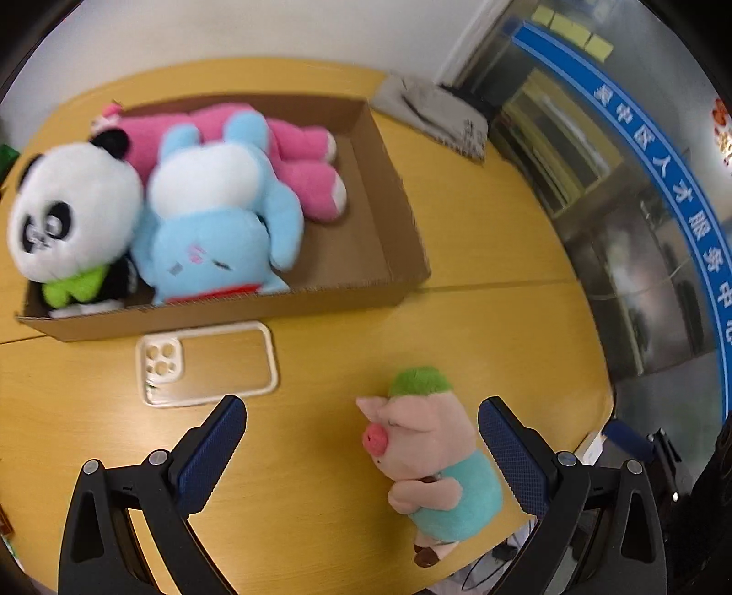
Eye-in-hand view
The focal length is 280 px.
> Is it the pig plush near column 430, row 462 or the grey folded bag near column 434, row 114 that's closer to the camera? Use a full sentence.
Of the pig plush near column 430, row 462 and the grey folded bag near column 434, row 114, the shallower in depth is the pig plush.
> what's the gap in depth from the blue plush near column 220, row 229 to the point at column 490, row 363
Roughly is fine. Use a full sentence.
Along the viewing axis, the point at column 490, row 363 lies beyond the blue plush near column 220, row 229 by 17 cm.
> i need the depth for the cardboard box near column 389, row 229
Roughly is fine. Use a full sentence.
The range from the camera to the cardboard box near column 389, row 229 is 35 cm.
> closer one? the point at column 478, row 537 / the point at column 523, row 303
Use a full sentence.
When the point at column 478, row 537 and the point at column 523, row 303 are compared by distance to the camera, the closer is the point at column 478, row 537.
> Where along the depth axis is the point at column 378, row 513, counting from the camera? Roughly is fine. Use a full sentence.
The point at column 378, row 513 appears at a camera distance of 25 cm.
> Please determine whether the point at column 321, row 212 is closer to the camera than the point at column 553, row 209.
Yes.
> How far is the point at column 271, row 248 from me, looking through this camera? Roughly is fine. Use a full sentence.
The estimated depth of the point at column 271, row 248 from the camera is 24 cm.
